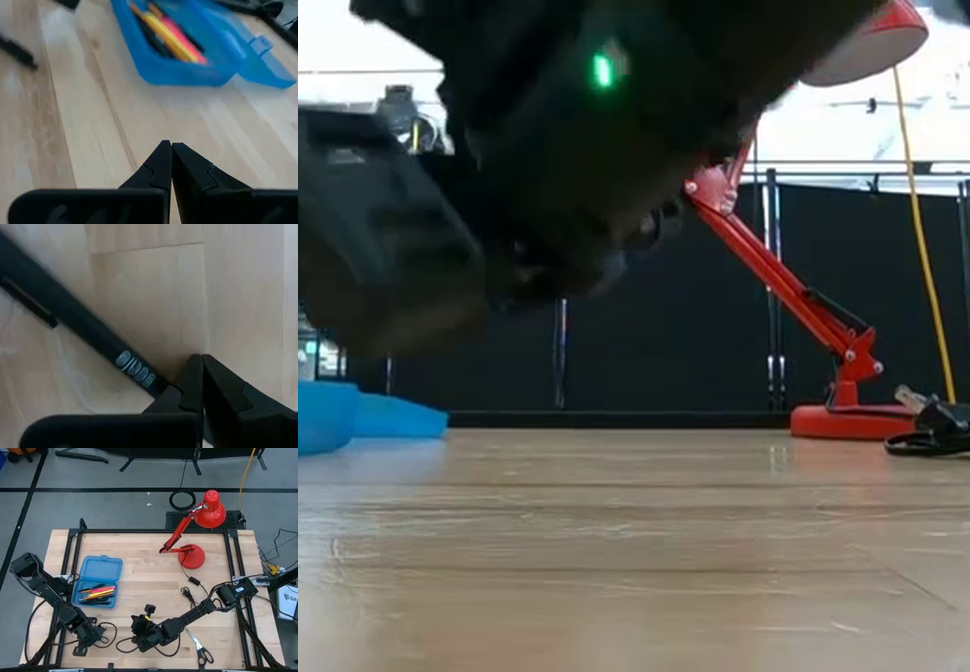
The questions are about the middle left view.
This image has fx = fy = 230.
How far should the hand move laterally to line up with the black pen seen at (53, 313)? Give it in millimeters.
left: 50 mm
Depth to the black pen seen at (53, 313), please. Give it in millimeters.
75 mm
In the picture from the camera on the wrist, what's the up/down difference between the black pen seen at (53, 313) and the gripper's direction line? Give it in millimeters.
up: 32 mm
